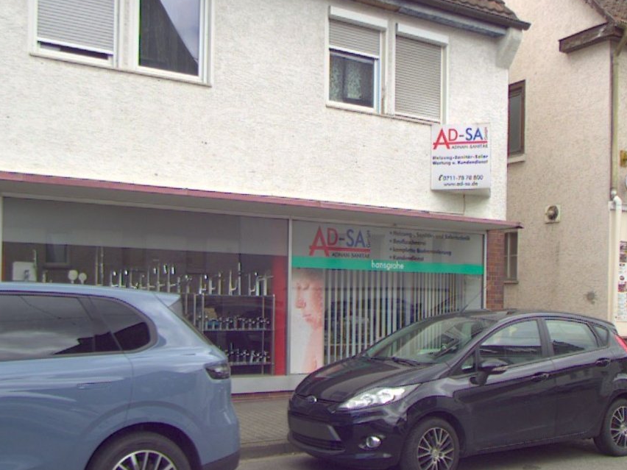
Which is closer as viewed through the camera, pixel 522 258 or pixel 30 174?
pixel 30 174

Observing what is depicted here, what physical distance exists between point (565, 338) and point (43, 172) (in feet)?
20.1

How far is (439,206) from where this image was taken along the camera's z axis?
11897 millimetres

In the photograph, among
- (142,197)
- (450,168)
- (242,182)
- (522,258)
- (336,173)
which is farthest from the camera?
(522,258)

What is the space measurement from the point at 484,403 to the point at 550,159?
994 centimetres

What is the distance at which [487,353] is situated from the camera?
778cm

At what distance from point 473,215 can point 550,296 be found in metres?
4.80

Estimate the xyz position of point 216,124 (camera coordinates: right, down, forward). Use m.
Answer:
(-1.32, -1.43, 9.84)

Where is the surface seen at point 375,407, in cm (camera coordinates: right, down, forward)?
(50, 135, 586)

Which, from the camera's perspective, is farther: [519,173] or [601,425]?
[519,173]

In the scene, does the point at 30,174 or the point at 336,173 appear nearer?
the point at 30,174

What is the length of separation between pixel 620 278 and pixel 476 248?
3891mm

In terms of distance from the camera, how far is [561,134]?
50.1 feet

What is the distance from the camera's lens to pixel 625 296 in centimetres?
1459

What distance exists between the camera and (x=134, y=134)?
9.17 m

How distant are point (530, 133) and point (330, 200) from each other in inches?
302

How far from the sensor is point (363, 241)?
1138 centimetres

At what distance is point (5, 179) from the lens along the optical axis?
8.02 meters

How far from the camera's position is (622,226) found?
14.6m

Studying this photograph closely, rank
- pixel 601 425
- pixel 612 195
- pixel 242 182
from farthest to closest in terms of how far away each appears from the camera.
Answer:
pixel 612 195 → pixel 242 182 → pixel 601 425

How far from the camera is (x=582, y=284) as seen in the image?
47.8 feet

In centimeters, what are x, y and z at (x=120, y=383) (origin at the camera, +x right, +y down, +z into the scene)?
(-123, 90, 447)

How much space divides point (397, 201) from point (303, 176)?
171 cm
